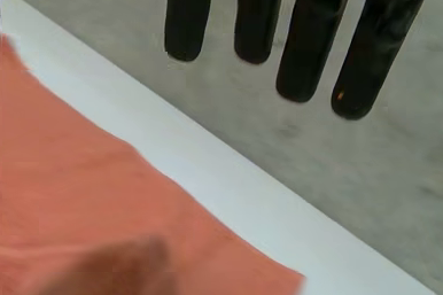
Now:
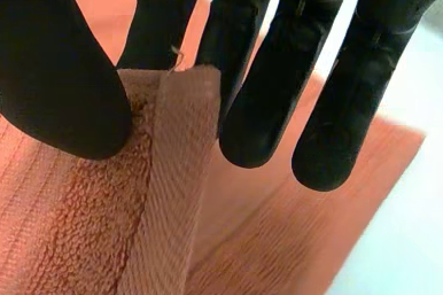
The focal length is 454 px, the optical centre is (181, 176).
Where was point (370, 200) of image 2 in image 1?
out of view
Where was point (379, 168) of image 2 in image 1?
out of view
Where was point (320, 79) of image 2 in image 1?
[226, 228]
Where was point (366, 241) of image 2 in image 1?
out of view
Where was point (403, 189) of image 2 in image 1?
out of view
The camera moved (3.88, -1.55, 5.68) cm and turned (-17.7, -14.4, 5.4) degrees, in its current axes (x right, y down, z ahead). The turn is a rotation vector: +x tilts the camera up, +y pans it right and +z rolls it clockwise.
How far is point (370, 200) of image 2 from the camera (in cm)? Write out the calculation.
Same point in image 1: out of view, so can't triangulate
Depth ≈ 24.1 cm
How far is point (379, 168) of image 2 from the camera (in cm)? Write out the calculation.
Same point in image 1: out of view, so can't triangulate
Depth ≈ 26.1 cm
